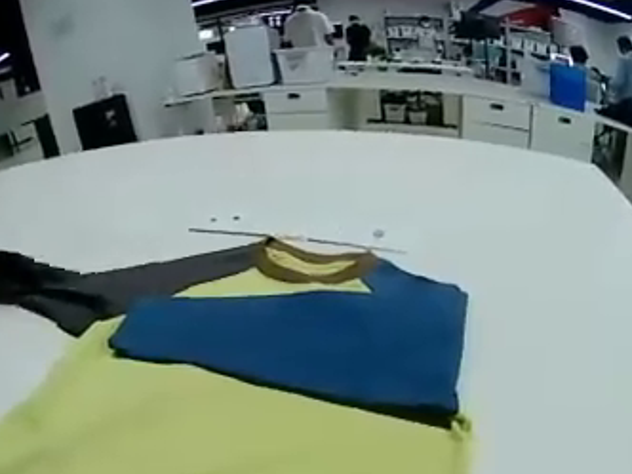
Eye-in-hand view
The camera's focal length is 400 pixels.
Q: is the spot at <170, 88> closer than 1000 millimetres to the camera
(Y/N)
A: N
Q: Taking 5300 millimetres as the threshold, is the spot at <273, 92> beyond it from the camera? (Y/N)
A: N
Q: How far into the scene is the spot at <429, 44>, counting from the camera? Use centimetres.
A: It's about 527.4 centimetres away.
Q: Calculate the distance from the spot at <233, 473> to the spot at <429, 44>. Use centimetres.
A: roughly 614.9 centimetres
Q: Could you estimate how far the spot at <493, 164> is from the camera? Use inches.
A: I'd estimate 30.5 inches.
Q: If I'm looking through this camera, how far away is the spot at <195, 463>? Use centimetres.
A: 21.8 centimetres from the camera.
